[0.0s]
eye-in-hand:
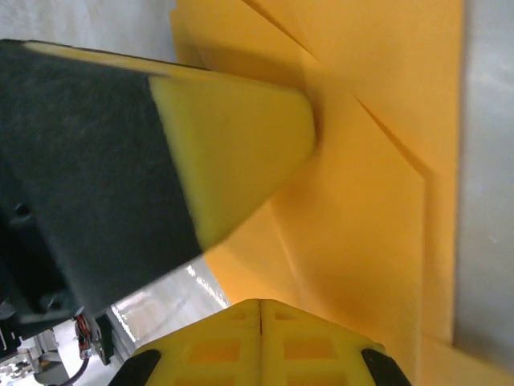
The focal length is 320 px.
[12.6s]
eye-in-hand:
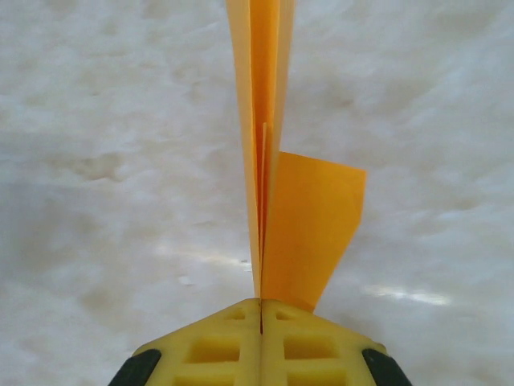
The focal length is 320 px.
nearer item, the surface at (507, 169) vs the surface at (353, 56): The surface at (507, 169).
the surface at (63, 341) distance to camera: 25.3 cm.
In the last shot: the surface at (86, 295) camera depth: 25.9 cm.
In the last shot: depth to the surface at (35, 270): 27.2 cm.
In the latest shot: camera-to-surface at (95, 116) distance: 29.7 cm.
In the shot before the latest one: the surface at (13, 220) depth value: 6.4 cm.
